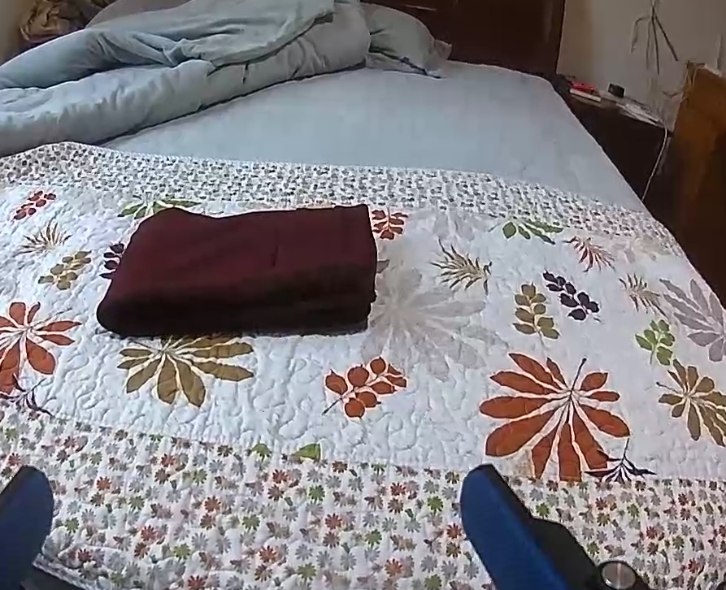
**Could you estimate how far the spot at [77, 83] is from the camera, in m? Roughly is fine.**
1.03 m

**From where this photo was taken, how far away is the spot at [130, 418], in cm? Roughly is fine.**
41 cm

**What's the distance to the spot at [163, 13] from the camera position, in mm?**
1284 mm

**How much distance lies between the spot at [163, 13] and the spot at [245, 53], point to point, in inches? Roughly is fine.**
15 in

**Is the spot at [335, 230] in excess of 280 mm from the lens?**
Yes

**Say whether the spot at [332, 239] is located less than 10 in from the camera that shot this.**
No

